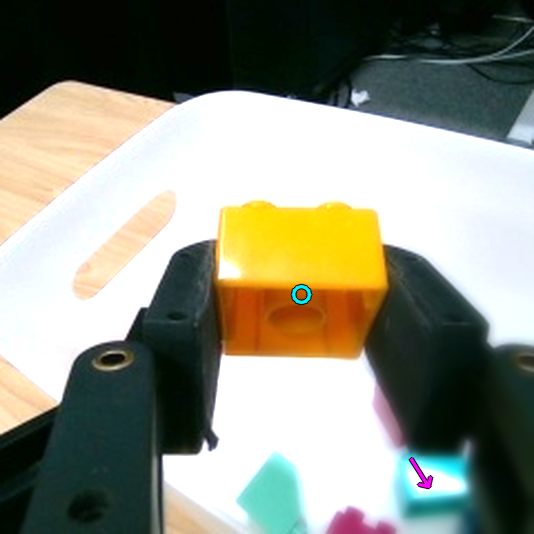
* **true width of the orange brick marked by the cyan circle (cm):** 3.2
